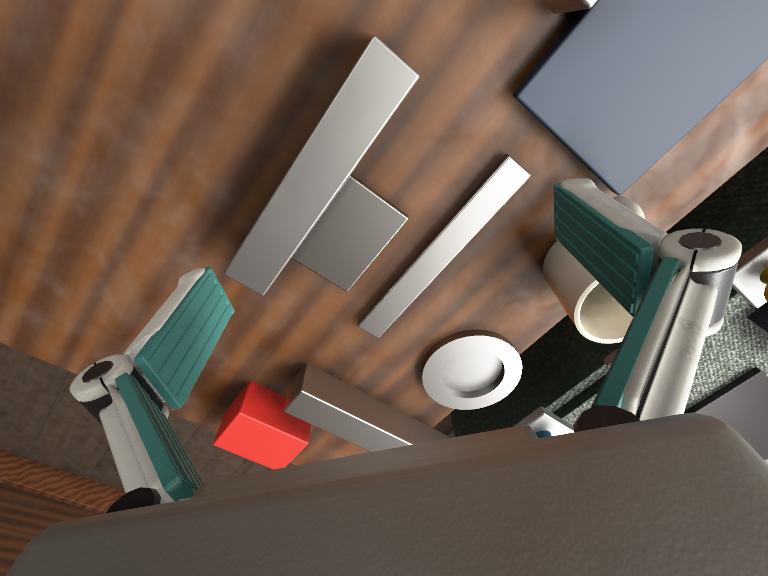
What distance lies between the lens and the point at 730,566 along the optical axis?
0.036 meters

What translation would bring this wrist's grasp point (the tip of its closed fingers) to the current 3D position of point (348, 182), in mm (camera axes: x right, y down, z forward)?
(-26, -67, 142)

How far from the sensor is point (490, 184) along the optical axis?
31.5 centimetres

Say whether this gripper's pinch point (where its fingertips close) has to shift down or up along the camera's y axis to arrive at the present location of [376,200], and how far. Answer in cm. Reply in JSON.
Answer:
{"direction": "up", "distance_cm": 5.4}

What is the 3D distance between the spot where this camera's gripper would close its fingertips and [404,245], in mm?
182

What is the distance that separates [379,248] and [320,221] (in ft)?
0.178

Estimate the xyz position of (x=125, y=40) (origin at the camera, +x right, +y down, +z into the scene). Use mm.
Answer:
(-172, -165, 268)

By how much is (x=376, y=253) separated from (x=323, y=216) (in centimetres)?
5.5

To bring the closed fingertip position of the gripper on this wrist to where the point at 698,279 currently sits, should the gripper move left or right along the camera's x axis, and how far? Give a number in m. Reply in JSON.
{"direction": "right", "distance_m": 0.080}

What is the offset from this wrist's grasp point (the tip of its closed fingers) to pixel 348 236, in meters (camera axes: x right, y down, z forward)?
(-0.029, -0.028, 0.165)

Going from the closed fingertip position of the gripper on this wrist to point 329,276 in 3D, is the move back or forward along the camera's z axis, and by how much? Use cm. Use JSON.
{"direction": "forward", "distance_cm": 18.5}

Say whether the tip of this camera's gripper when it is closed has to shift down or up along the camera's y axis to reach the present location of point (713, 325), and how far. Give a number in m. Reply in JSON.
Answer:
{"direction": "down", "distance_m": 0.026}

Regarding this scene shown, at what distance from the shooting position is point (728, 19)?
258 millimetres

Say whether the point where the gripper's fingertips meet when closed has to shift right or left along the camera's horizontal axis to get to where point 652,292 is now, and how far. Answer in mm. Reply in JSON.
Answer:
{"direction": "right", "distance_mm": 63}

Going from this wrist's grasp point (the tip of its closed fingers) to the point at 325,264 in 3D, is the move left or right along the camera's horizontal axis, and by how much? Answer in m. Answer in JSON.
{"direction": "left", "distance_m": 0.050}

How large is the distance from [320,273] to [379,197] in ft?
0.283

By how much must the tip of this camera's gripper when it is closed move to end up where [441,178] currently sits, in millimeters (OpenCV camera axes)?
(47, -72, 150)

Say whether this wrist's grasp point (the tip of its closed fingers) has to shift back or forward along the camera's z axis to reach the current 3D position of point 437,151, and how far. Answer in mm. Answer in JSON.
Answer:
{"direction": "forward", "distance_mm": 139}

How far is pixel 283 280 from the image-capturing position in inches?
14.45

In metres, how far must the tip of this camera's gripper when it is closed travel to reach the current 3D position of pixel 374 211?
0.161
